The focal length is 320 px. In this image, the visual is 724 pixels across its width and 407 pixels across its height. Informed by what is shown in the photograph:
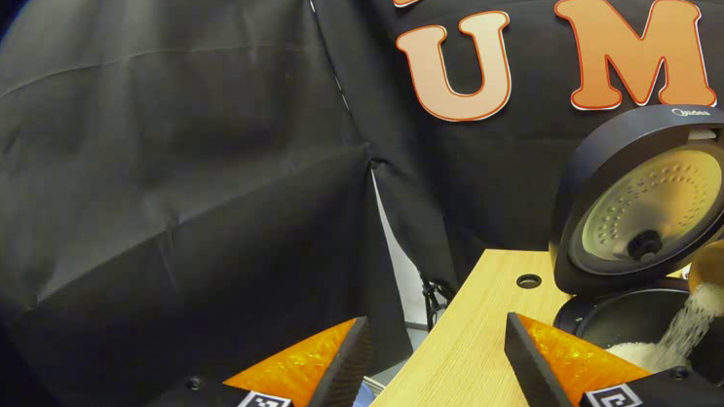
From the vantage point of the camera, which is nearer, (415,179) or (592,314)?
(592,314)

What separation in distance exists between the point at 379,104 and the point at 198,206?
653 millimetres

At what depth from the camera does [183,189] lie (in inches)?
22.61

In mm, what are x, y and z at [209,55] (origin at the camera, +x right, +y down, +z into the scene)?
(-388, -385, 604)

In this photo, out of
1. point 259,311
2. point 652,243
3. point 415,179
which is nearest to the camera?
point 652,243

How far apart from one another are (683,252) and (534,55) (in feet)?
1.935

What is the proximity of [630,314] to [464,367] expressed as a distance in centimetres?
28.4

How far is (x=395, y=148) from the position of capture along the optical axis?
101.0 centimetres

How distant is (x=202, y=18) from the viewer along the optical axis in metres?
0.569

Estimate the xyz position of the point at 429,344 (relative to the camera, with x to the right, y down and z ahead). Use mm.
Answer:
(111, 297, 512)

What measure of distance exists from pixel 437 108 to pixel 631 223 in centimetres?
68.1

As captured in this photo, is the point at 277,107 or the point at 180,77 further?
the point at 277,107

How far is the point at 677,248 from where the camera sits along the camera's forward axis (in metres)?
0.217

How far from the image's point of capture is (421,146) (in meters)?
0.969

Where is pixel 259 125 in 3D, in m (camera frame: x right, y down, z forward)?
(-0.266, -0.217, 0.736)

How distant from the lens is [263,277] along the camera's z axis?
0.714 metres

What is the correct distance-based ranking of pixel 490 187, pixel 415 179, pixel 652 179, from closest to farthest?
1. pixel 652 179
2. pixel 490 187
3. pixel 415 179

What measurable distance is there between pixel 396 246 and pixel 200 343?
0.806 m

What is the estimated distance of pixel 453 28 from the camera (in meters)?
0.672

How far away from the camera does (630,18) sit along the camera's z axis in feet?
1.166

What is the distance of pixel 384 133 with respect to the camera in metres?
1.000

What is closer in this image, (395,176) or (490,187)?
(490,187)

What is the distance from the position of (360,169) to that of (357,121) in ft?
0.615
